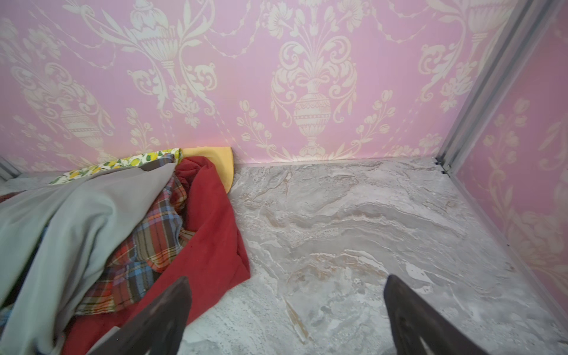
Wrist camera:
**Question:** depth of the point at <148, 333>
**Answer:** Approximately 2.6 inches.

**Question:** Please report the distance between the lens and the point at <475, 18>.
**Answer:** Approximately 12.5 inches.

**Question:** Let me know the depth of the point at <239, 280>.
**Answer:** Approximately 11.7 inches.

**Question:** does the camera sit more than 7 inches from the point at <154, 327>
Write 1 for yes and 0 for no.
**Answer:** 0

**Question:** Which is farther away in this picture, the point at <400, 248> or the point at <431, 322>?
**Answer:** The point at <400, 248>.

